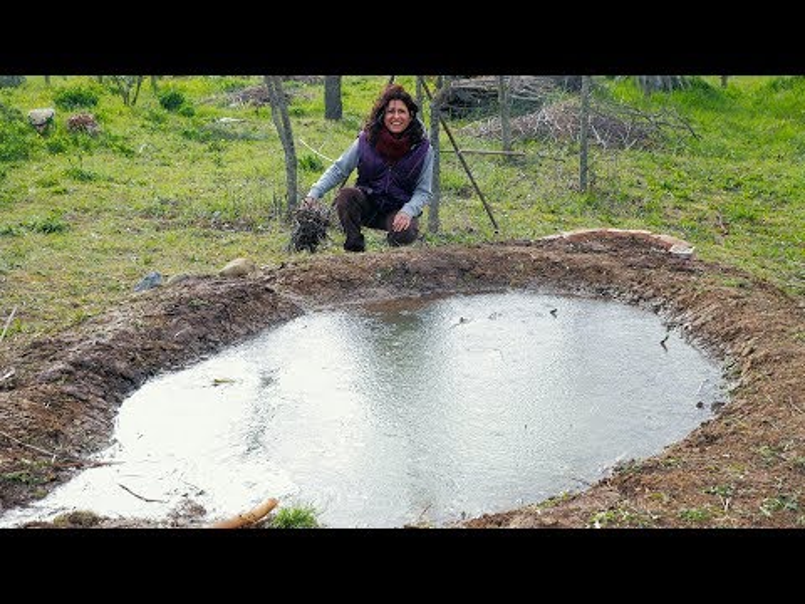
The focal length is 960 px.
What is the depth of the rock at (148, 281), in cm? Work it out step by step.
Edges: (134, 288), (163, 277)
True size ~ 23.5 cm
Size in pixels = sqrt((163 - 134)**2 + (288 - 277)**2) = 31 px
Distance from the camera = focal length * true size / size in pixels = 960 * 23.5 / 31 = 727.7 cm
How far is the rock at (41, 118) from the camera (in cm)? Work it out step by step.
Edges: (27, 114), (55, 114)
True size ~ 34.3 cm
Size in pixels = 55 - 27 = 28 px
Distance from the camera = focal length * true size / size in pixels = 960 * 34.3 / 28 = 1176.0 cm
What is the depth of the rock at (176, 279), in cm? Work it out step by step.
Edges: (166, 281), (189, 275)
True size ~ 18.2 cm
Size in pixels = sqrt((189 - 166)**2 + (281 - 275)**2) = 24 px
Distance from the camera = focal length * true size / size in pixels = 960 * 18.2 / 24 = 728.0 cm
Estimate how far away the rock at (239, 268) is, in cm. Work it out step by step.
Edges: (218, 271), (255, 267)
True size ~ 28.8 cm
Size in pixels = sqrt((255 - 218)**2 + (271 - 267)**2) = 37 px
Distance from the camera = focal length * true size / size in pixels = 960 * 28.8 / 37 = 747.2 cm
